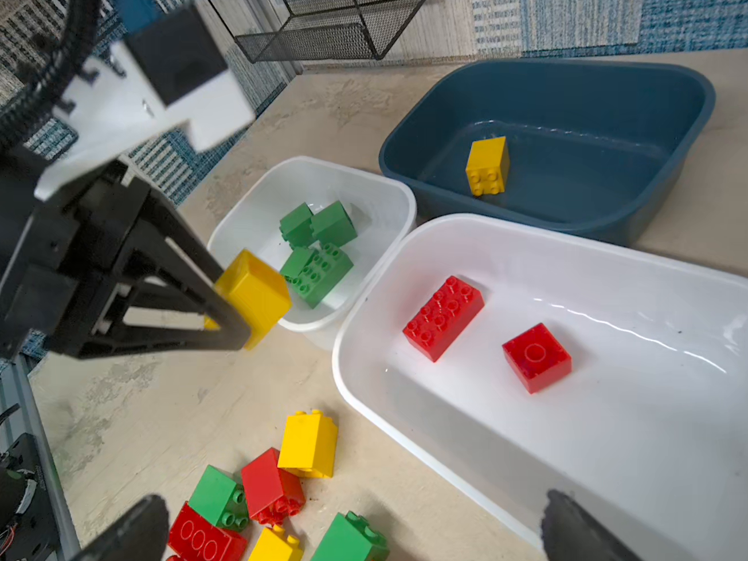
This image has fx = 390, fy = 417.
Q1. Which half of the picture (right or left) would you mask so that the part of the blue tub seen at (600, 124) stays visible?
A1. left

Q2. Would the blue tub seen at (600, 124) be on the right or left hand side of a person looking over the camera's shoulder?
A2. right

